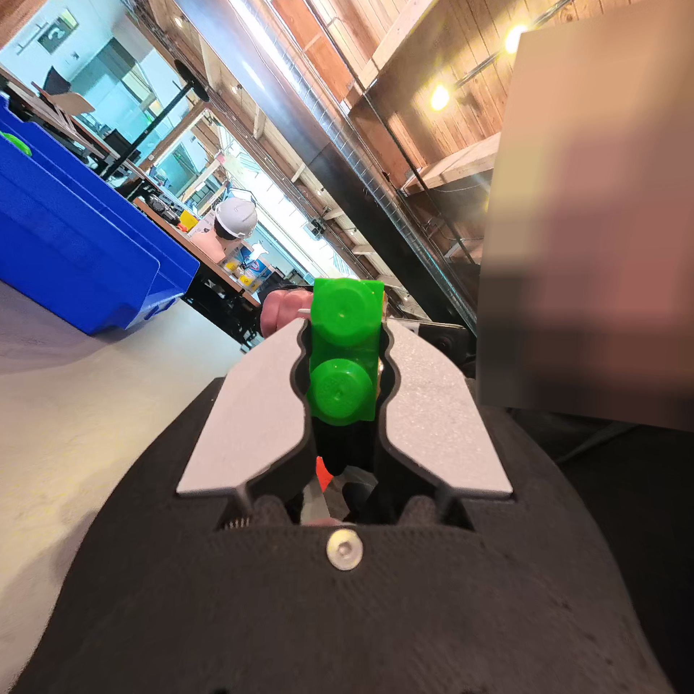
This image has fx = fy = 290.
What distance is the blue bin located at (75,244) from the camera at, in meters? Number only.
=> 0.25
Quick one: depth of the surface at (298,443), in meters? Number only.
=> 0.07
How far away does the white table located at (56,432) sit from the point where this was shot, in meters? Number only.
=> 0.18
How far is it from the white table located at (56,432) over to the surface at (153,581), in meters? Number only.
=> 0.21
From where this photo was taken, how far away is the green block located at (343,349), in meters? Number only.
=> 0.12
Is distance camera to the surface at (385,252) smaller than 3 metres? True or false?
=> False
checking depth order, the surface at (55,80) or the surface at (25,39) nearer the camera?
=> surface at (55,80)
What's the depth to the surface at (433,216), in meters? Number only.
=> 4.28
